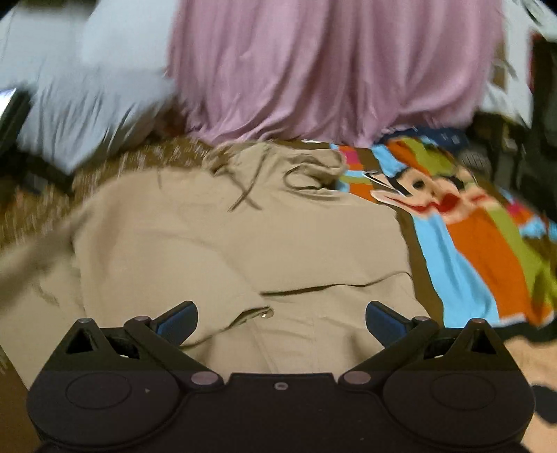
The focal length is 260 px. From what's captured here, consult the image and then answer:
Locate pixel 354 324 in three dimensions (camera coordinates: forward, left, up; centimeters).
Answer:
(19.9, -5.9, -6.8)

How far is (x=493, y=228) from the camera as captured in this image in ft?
1.061

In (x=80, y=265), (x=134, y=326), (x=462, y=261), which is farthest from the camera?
(x=462, y=261)

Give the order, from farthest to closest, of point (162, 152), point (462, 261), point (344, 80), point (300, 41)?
1. point (344, 80)
2. point (300, 41)
3. point (162, 152)
4. point (462, 261)

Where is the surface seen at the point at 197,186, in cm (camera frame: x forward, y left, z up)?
(47.8, 16.4, 10.4)

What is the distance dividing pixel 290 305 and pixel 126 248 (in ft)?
0.728

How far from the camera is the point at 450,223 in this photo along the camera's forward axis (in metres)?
0.403

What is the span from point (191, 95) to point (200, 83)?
0.110 m

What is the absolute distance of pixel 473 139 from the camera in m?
0.911

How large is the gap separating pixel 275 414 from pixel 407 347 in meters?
0.046

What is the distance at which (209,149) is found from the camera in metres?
0.786

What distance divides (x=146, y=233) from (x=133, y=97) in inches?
28.37

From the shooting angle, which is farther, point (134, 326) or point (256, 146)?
point (256, 146)

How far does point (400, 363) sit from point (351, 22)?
4.142 ft

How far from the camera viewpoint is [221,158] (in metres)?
0.550

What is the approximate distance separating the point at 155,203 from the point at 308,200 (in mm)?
268

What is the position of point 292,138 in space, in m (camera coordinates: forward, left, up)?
(1.042, -0.045, 0.434)

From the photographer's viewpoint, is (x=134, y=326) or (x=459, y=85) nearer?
(x=134, y=326)

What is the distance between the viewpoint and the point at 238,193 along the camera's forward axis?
45.8 centimetres

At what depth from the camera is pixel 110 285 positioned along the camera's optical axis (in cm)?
22.9

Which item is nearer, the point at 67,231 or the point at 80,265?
the point at 80,265

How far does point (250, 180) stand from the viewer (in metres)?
0.483

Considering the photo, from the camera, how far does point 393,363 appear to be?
2.41 inches
